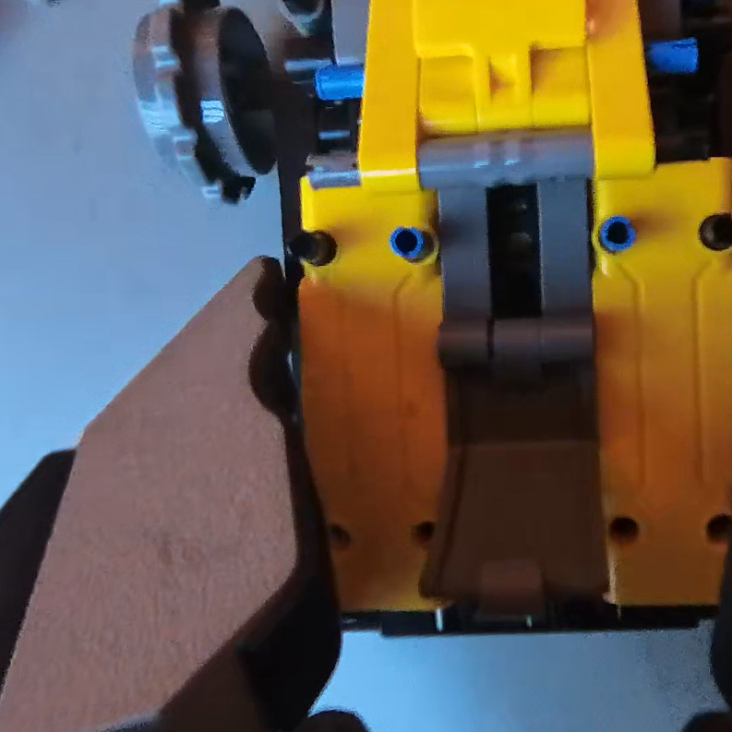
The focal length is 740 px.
What's the depth to pixel (357, 72)? A rough figure will do. Pixel (357, 72) sits about 12 centimetres away.
Which one is less deep in the scene, pixel (399, 319) or pixel (210, 548)? Pixel (210, 548) is nearer the lens.
Estimate the real-world distance between pixel (641, 276) and pixel (210, 548). A rough figure will do. roughly 7 centimetres
